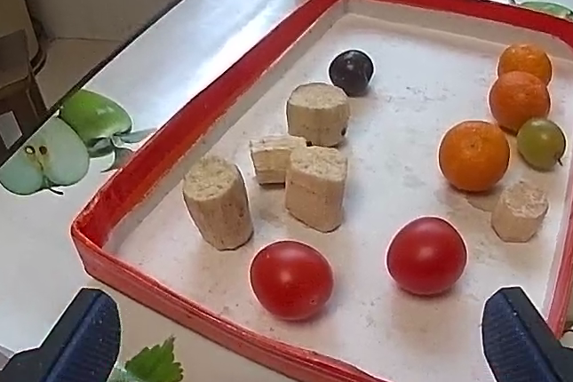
<question>To get the beige chunk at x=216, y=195 over to the red-rimmed white tray at x=403, y=356, would it have to go right or left in the image?</question>
<answer>Right</answer>
<question>If the beige chunk were slid to the red-rimmed white tray at x=403, y=356, which way would it move in the image, down or up?</question>
<answer>Down</answer>
<question>The beige chunk wider than 1.1 centimetres?</question>
<answer>Yes</answer>
<question>If the robot picked up the beige chunk, which horizontal direction would it need to carry it to reach the tomato at x=427, y=248?</question>
<answer>Right</answer>
<question>if the fingers only open to 6.8 centimetres, is the tomato at x=427, y=248 too wide for them?</question>
<answer>No</answer>
<question>Picture-wise, does getting the red-rimmed white tray at x=403, y=356 to the tomato at x=427, y=248 require moving it down or up?</question>
<answer>Up</answer>
